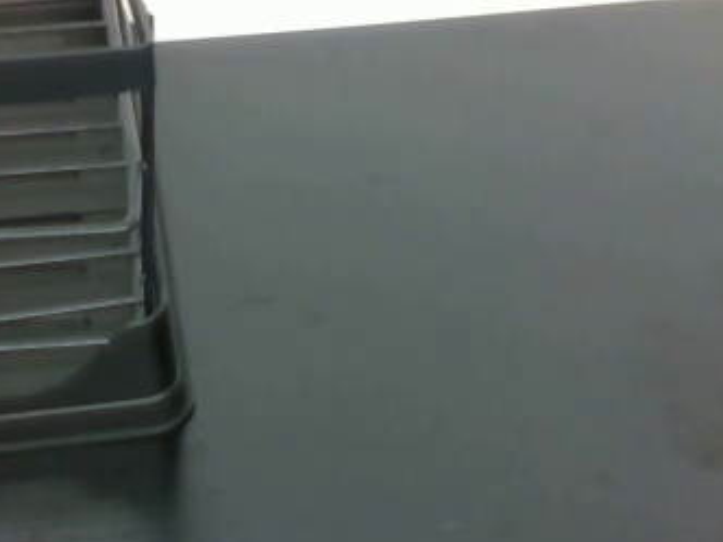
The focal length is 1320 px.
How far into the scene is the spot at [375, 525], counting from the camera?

About 385 millimeters.

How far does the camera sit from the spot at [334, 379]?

About 438 millimeters.

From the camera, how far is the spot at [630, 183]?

About 545 millimeters.

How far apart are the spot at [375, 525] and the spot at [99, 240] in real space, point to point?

About 173 millimeters.

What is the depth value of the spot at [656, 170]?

About 555 millimeters.

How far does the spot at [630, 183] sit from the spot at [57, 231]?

About 228 millimeters.

